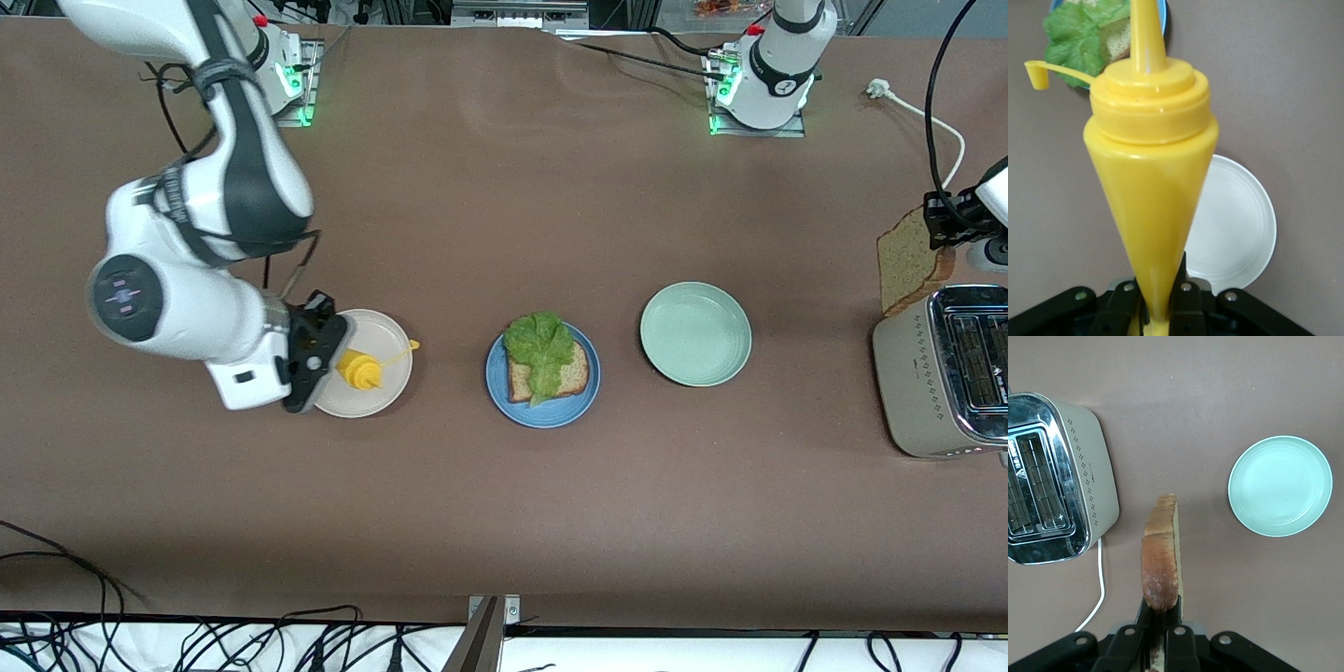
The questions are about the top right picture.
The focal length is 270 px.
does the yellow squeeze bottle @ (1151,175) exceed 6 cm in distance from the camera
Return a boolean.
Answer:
true
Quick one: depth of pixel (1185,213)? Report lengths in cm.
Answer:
9.7 cm
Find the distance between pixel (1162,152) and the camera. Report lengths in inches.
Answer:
3.2 in
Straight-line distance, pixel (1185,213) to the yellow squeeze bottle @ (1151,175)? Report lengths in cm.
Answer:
2.3 cm
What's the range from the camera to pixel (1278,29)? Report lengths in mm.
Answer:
355 mm
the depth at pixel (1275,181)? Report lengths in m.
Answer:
0.364 m
